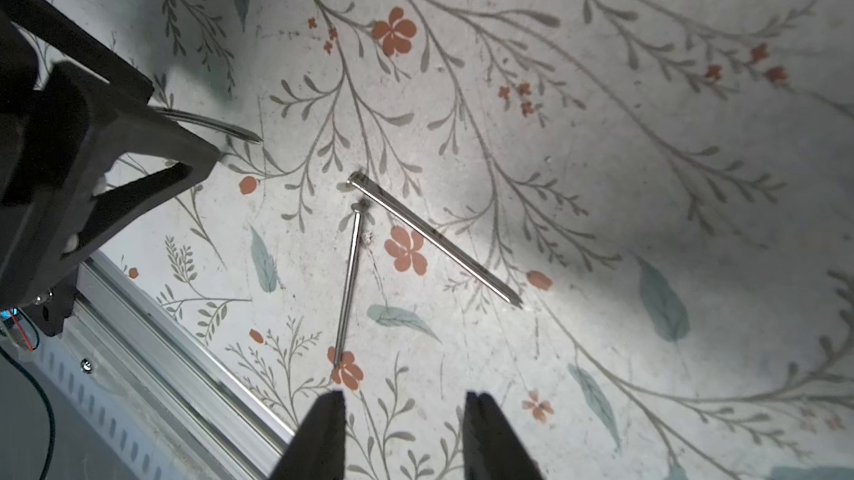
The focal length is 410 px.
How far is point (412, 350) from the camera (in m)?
0.17
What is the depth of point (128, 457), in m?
0.27
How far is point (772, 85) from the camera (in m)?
0.11
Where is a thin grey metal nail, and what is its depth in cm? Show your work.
Location: (359, 181)
Edge pixels: (351, 175), (522, 303)
Size in pixels = sqrt((522 - 351)**2 + (303 - 175)**2) = 214 px
True size ~ 7.5 cm
Depth = focal length * true size / size in pixels = 410 * 7.5 / 214 = 14.4 cm
